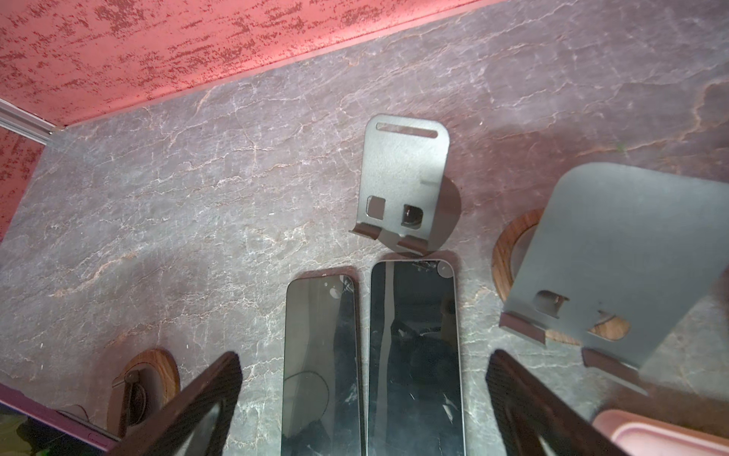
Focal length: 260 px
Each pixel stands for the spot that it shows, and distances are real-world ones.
### How distant is the spot at pixel (68,66) from the spot at pixel (80,25)? Reply in plain English.
Close to 11.6 centimetres.

### I'm trying to figure out how much farther back the spot at pixel (68,66) is than the spot at pixel (569,54). Any idea? Reply in plain English.
18.4 centimetres behind.

### Can you tell how far the spot at pixel (80,25) is from the camera? Reply in plain English.
About 35.6 centimetres from the camera.

### Please report the distance between the lens and the spot at pixel (261,412). Reply in plain English.
Estimated at 23.2 centimetres.

### how far apart the spot at pixel (212,284) and the spot at pixel (72,106)
Reply in plain English.
The distance is about 54.5 centimetres.

